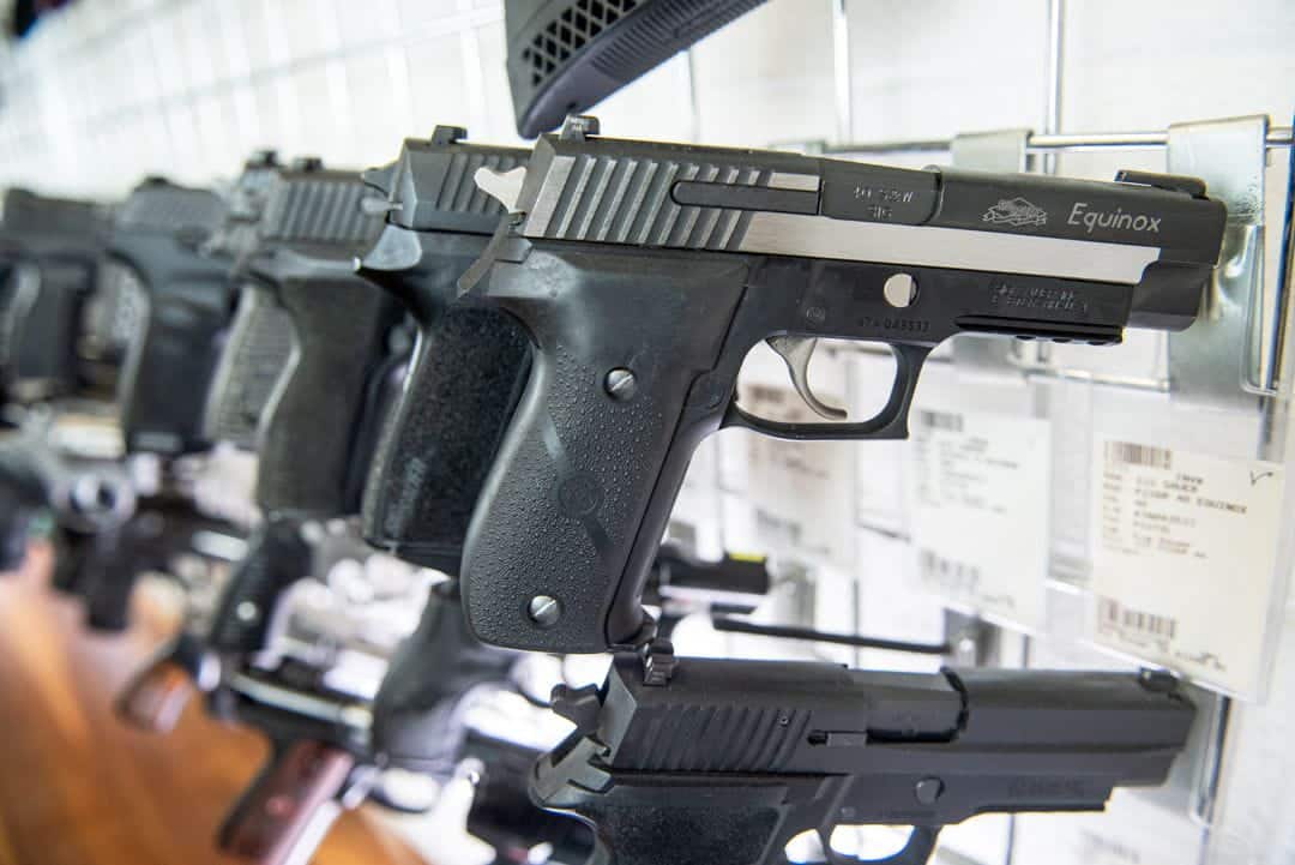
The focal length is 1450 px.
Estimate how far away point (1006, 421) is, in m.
0.429
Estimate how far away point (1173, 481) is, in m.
0.392
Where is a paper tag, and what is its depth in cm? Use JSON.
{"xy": [1184, 558], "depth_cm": 39.3}
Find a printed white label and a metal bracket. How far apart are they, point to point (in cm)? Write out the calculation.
Printed white label: pixel (981, 511), depth ≈ 43.7 cm
Metal bracket: pixel (1236, 274), depth ≈ 37.7 cm
Offset in the image plane ≈ 8.4 cm
Depth offset = 43.7 - 37.7 = 6.0 cm
Straight-line distance = √(offset in the image plane² + depth offset²) = √(8.4² + 6.0²) = 10.3 cm
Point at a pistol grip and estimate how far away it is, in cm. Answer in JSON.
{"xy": [591, 443], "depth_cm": 37.7}
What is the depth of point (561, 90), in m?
0.443
